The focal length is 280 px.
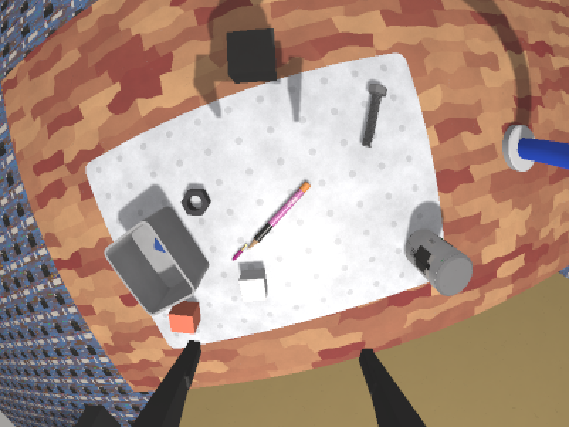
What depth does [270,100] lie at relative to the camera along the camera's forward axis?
0.398 meters

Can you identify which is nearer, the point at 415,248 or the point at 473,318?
the point at 415,248

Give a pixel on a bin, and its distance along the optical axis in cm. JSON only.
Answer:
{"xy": [155, 265], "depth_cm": 45.7}

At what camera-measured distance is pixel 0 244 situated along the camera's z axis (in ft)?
3.697

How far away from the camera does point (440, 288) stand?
343mm

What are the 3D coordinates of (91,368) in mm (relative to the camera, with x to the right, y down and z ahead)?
(-1263, 988, 1347)

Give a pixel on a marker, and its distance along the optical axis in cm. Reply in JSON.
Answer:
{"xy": [280, 213], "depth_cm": 42.9}

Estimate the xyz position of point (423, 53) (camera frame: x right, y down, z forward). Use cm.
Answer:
(22.8, -26.6, 37.7)

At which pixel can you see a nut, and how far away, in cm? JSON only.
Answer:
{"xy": [189, 202], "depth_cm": 42.5}

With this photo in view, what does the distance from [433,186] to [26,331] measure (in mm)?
2420

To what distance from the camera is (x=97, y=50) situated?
0.363 meters

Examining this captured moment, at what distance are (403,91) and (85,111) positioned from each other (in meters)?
0.530

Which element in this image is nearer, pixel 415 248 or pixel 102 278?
pixel 415 248

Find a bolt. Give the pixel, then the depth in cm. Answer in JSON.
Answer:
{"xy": [372, 111], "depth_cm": 38.6}

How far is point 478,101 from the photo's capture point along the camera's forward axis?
0.394 m

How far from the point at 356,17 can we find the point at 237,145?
0.282 metres

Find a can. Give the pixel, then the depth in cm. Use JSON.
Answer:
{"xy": [439, 261], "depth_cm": 34.7}

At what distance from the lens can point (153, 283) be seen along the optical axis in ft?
1.433

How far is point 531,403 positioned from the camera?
35.4 cm

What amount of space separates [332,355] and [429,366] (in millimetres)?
319

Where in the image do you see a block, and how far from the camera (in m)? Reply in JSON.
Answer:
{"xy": [253, 284], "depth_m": 0.427}

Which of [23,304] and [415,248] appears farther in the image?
[23,304]

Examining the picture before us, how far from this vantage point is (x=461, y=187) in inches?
17.04
